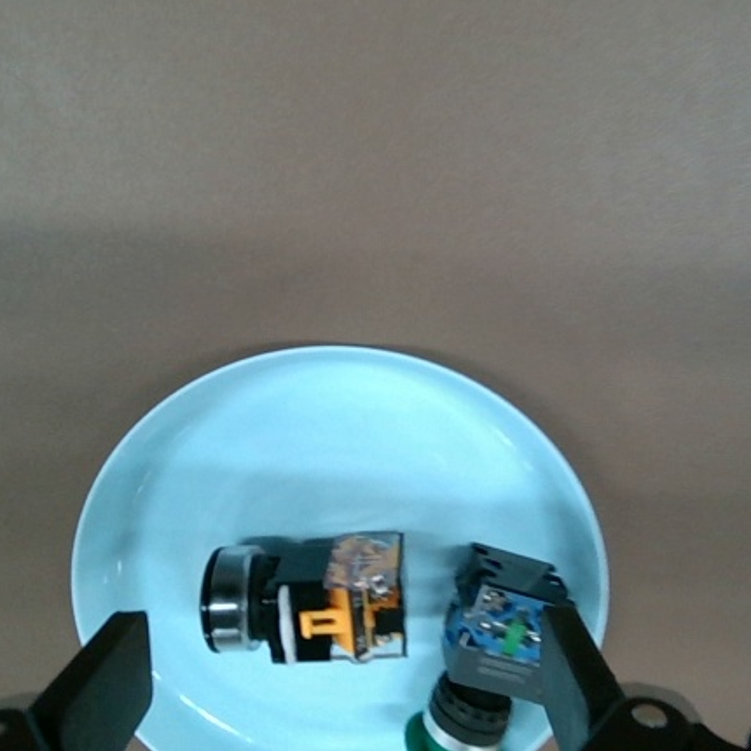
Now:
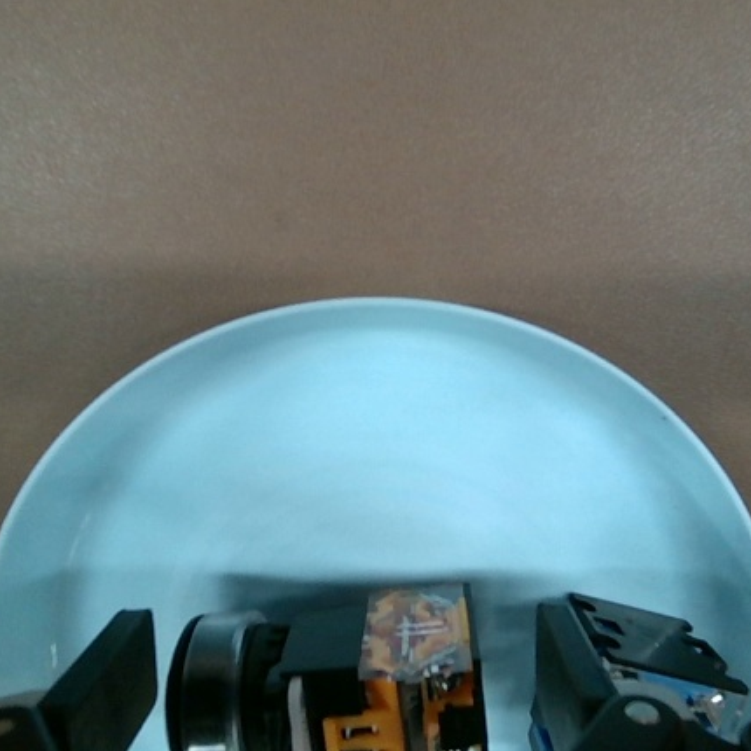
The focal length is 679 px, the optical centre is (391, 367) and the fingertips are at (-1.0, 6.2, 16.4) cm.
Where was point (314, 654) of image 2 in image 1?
[296, 573]
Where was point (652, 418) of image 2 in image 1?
[525, 434]
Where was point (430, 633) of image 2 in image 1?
[373, 562]
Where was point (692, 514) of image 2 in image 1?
[556, 496]
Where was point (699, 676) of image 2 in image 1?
[549, 598]
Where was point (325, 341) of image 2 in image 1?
[312, 369]
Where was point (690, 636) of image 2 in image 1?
[550, 574]
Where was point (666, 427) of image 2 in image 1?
[534, 441]
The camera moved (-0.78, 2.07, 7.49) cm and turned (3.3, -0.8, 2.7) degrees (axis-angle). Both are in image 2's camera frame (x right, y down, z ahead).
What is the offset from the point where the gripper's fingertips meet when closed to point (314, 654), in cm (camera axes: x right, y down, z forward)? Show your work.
Match in image 1: (296, 573)
Lens distortion: small
Corrected for the turn = (296, 573) rotated by (-3.3, 0.8, -2.7) degrees = (315, 620)
Disparity in y = 620 − 654 = -34 px
Pixels from centre = 620 − 367 = 253 px
Depth = (focal length × move down − pixels from centre × move ahead) / disparity = (679 × 2.07 − 253 × 7.49) / (-34) = (1405.53 − 1894.97) / (-34) = -489.44 / (-34) = 14.4 cm
Right of the camera = (x − centre x) × depth / focal length = (314 − 391) × 14.4 / 679 = -1.6 cm
Down from the camera = (y − centre y) × depth / focal length = (654 − 367) × 14.4 / 679 = 6.1 cm
Offset = (right, down, depth) − fingertips = (-1.6, 6.1, 14.4) − (-1.0, 6.2, 16.4) = (-0.6, -0.1, -2.0) cm
Would the fingertips close on that exact spot? yes
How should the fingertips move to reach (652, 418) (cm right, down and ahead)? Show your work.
Match in image 1: (525, 434)
Lens distortion: small
Corrected for the turn = (525, 434) rotated by (-3.3, 0.8, -2.7) degrees = (540, 467)
Disparity in x = 540 − 652 = -112 px
Pixels from centre = 540 − 391 = 149 px
Depth = (focal length × move right − pixels from centre × move ahead) / disparity = (679 × (-0.78) − 149 × 7.49) / (-112) = (-529.62 − 1116.01) / (-112) = -1645.63 / (-112) = 14.7 cm
Right of the camera = (x − centre x) × depth / focal length = (652 − 391) × 14.7 / 679 = 5.7 cm
Down from the camera = (y − centre y) × depth / focal length = (418 − 367) × 14.7 / 679 = 1.1 cm
Offset = (right, down, depth) − fingertips = (5.7, 1.1, 14.7) − (-1.0, 6.2, 16.4) = (6.7, -5.1, -1.7) cm
Would the fingertips close on that exact spot? no
